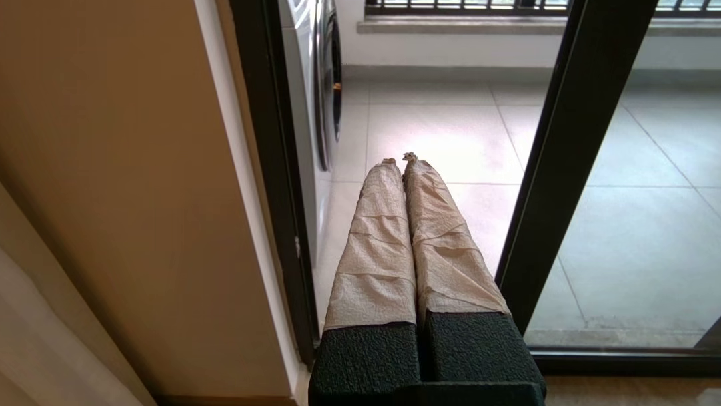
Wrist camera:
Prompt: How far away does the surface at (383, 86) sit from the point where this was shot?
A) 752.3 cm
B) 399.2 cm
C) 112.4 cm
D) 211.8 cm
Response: D

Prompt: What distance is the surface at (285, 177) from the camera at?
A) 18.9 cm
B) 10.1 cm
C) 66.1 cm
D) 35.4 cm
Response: C

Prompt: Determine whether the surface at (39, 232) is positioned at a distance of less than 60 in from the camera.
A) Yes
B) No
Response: A

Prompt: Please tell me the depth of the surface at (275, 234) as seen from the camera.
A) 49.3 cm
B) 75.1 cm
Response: B

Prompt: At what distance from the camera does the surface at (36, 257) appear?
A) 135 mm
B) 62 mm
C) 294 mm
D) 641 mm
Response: D

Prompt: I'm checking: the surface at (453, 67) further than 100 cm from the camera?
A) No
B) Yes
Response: B

